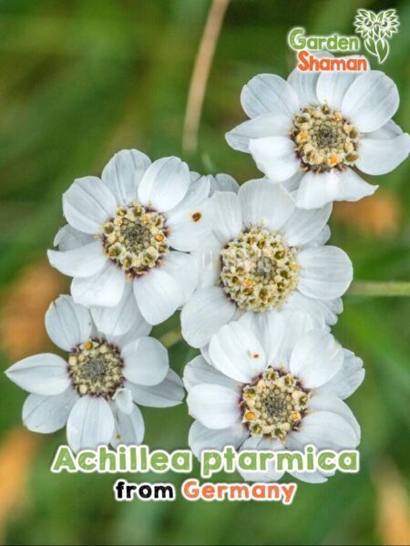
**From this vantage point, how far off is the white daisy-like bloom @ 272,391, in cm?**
10.3 centimetres

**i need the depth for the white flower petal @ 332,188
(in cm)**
10.2 centimetres

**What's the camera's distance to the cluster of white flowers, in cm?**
10.2 centimetres

